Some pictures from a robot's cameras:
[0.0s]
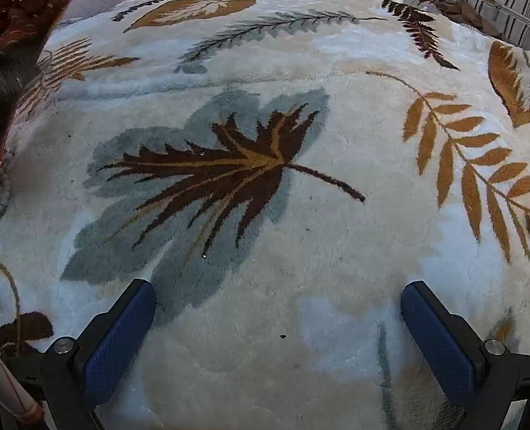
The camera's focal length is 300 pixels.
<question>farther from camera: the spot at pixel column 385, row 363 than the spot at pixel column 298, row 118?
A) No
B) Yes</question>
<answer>A)</answer>
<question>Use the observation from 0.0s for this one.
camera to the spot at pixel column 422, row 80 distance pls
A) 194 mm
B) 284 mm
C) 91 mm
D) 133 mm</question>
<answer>A)</answer>
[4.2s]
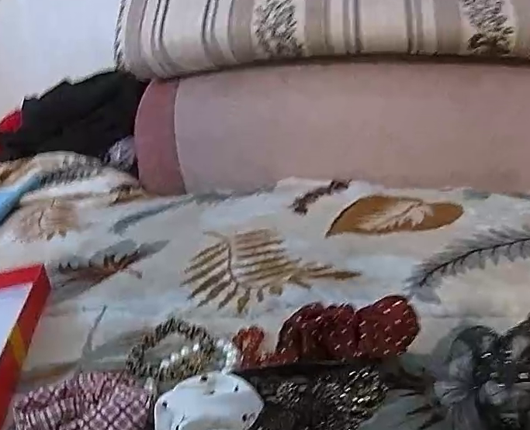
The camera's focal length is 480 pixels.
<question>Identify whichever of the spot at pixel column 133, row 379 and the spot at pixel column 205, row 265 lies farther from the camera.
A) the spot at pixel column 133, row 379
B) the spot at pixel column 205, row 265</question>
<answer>B)</answer>
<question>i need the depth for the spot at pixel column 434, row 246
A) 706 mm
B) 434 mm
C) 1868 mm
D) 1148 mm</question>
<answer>B)</answer>
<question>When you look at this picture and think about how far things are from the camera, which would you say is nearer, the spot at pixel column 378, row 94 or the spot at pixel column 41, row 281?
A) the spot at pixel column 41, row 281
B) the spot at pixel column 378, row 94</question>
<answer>A)</answer>
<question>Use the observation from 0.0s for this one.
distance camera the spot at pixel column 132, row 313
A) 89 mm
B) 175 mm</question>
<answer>A)</answer>
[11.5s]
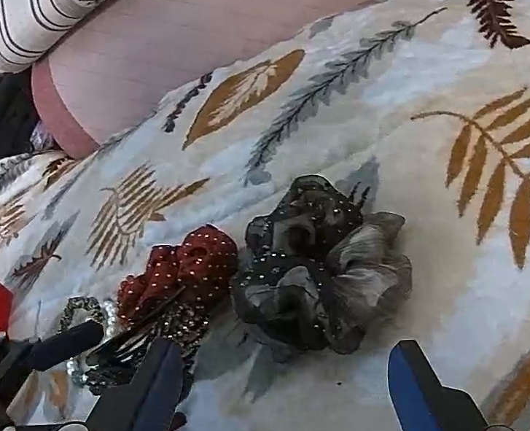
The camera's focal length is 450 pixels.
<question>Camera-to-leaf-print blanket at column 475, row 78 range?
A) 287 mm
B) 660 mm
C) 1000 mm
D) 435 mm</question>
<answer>A)</answer>
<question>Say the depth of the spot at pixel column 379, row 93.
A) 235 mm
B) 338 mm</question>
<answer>B)</answer>
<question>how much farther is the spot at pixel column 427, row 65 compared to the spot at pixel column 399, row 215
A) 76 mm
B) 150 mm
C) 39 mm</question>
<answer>A)</answer>
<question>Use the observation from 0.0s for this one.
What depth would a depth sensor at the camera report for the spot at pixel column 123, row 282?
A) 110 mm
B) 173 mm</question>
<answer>A)</answer>
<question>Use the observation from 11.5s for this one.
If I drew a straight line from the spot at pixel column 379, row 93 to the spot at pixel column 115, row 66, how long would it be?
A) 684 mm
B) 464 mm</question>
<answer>B)</answer>
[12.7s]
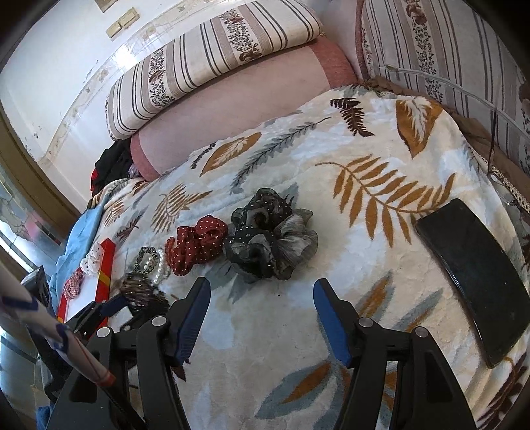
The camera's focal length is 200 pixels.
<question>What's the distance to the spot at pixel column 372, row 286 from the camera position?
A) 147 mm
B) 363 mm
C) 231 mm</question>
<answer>A)</answer>
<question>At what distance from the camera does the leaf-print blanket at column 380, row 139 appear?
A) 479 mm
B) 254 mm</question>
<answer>B)</answer>
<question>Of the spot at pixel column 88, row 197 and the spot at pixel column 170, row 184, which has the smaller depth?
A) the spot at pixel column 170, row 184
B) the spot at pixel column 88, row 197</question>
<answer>A)</answer>
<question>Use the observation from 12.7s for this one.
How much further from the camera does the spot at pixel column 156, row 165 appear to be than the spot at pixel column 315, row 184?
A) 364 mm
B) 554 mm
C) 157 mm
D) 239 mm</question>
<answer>A)</answer>
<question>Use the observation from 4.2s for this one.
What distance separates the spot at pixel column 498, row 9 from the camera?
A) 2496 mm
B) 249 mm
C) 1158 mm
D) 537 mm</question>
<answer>D)</answer>
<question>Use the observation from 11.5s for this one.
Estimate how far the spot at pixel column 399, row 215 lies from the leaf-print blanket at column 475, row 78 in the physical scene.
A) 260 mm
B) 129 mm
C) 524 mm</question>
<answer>B)</answer>
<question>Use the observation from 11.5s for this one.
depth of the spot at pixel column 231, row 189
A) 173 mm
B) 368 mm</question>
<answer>B)</answer>
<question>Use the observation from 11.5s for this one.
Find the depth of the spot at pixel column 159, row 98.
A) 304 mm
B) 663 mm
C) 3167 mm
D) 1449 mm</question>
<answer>B)</answer>
